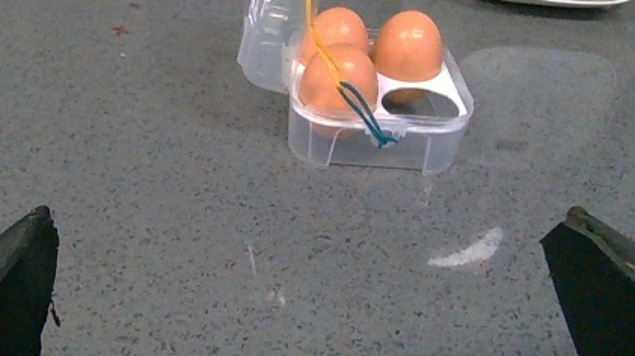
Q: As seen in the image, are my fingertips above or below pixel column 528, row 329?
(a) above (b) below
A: a
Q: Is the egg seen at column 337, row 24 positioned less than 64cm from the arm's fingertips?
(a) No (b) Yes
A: b
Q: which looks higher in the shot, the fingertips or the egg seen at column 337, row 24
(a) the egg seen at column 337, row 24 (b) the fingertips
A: a
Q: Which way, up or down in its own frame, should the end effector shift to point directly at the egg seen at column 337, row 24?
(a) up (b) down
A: b
